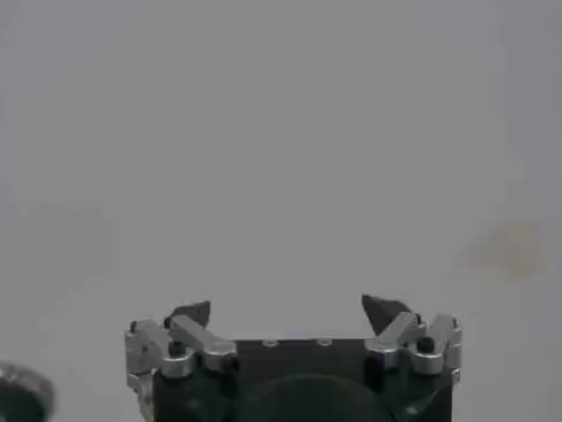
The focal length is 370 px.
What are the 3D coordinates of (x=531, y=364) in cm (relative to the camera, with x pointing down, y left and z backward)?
(20.9, -34.2, -51.1)

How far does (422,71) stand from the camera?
1.558ft

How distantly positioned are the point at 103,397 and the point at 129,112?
39.2 centimetres

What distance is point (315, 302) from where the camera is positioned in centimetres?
48.7

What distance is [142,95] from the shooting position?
46.3 cm

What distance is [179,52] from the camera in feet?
1.478

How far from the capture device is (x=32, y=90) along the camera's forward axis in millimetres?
467

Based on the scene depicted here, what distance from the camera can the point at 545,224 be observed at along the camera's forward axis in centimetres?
49.6

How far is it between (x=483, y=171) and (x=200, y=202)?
36.4 cm

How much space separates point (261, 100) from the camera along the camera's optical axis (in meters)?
0.462

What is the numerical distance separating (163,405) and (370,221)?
40.7 centimetres

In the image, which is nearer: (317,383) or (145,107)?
(317,383)

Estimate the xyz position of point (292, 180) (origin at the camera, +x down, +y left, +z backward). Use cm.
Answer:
(-3.8, -1.4, -47.5)

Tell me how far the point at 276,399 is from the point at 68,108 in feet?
1.630

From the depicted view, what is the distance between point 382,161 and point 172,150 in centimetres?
26.7

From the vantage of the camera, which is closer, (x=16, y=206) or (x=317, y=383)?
(x=317, y=383)

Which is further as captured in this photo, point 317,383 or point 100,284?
point 100,284

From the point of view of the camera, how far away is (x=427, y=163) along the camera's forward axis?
1.588 feet

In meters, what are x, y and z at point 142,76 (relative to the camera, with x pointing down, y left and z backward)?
(-0.167, 0.173, -0.460)

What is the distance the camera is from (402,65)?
472mm

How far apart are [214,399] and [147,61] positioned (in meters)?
0.446
